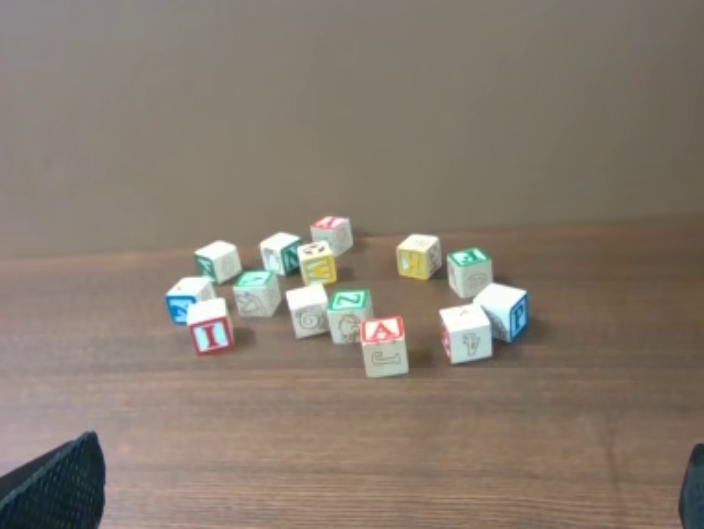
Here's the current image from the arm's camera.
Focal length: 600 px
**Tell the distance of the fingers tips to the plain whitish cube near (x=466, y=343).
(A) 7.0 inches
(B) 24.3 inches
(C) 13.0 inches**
C

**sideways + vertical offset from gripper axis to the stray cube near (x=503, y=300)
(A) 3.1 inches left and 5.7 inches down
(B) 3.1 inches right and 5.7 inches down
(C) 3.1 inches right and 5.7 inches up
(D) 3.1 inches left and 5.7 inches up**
B

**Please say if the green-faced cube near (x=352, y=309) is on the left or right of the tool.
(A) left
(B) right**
A

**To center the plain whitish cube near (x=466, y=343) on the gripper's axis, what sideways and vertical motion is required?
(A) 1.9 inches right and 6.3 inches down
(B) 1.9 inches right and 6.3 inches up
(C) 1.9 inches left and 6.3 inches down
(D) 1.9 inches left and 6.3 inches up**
A

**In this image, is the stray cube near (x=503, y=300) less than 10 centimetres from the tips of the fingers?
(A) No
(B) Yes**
A

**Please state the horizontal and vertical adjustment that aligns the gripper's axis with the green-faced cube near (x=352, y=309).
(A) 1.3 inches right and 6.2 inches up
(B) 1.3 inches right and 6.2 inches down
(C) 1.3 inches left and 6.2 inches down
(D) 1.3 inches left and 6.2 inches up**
C

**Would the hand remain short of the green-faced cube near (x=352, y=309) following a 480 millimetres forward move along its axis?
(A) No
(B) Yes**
A

